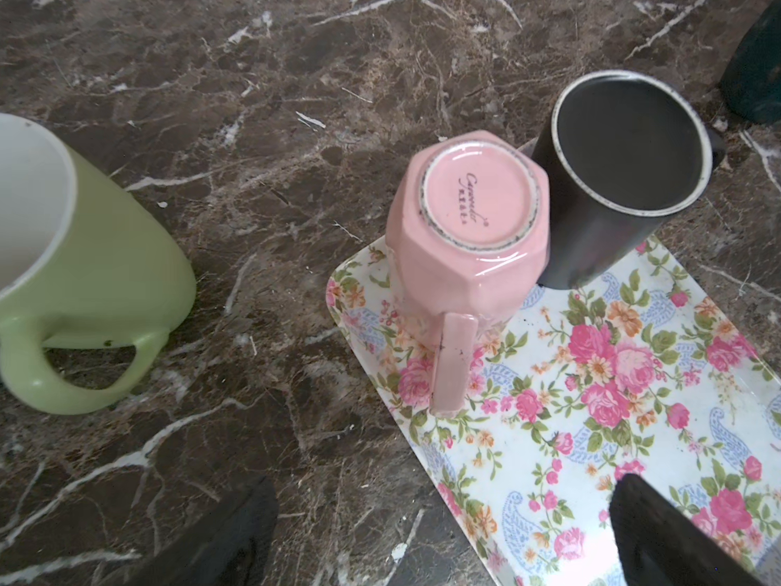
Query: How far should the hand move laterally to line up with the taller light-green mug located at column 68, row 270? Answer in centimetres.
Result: 14.5 centimetres to the left
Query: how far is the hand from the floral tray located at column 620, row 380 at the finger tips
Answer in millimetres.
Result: 182 millimetres
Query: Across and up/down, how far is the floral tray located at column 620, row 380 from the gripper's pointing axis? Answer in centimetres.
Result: 12.0 centimetres to the right, 6.4 centimetres down
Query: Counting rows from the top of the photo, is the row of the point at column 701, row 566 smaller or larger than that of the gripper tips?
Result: larger
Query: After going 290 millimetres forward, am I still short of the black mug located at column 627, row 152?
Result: nope
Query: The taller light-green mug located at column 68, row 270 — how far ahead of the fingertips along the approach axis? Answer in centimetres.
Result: 6.7 centimetres
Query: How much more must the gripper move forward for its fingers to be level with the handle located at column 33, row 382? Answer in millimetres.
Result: 42 millimetres
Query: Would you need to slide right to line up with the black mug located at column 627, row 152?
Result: yep
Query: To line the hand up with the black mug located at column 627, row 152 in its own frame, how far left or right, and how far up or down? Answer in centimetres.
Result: 9.1 centimetres to the right, 6.9 centimetres up
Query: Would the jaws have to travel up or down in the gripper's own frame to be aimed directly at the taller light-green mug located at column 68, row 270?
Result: up
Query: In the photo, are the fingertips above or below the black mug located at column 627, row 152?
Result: below
